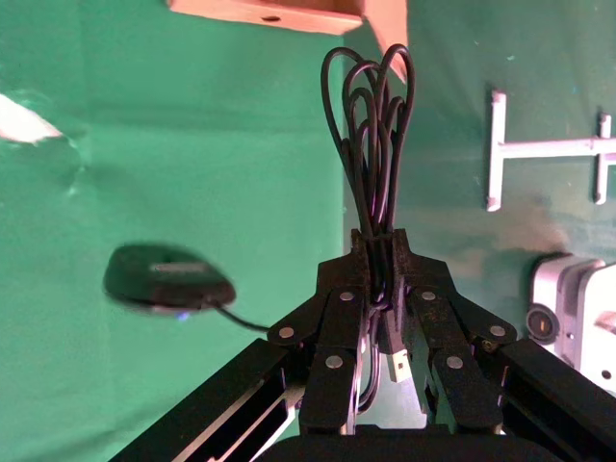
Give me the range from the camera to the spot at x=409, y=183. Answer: 4.8 ft.
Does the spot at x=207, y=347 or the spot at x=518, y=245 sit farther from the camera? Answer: The spot at x=518, y=245.
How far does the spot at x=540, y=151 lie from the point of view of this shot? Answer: 4.8 ft.
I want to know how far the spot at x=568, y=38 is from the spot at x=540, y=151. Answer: 2.5 ft.
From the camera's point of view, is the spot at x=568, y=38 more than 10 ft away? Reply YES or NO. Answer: NO.
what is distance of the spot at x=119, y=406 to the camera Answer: 1.3 ft.
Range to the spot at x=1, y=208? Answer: 1.1 ft.
